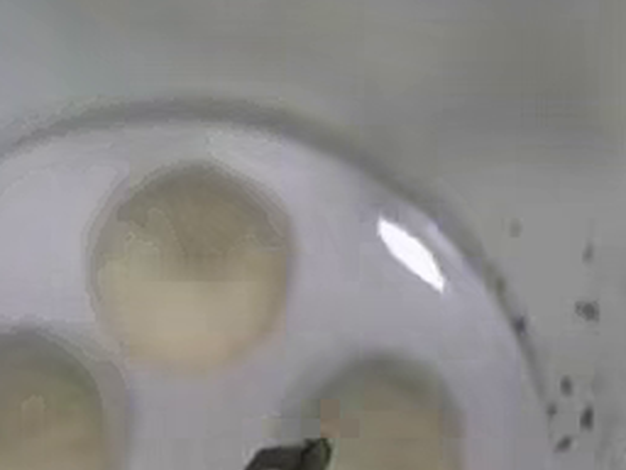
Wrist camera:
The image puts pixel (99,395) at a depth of 34.4 cm.
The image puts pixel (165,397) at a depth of 34.8 cm.
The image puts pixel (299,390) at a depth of 35.7 cm.
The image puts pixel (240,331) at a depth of 35.7 cm.
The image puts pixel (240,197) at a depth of 36.1 cm.
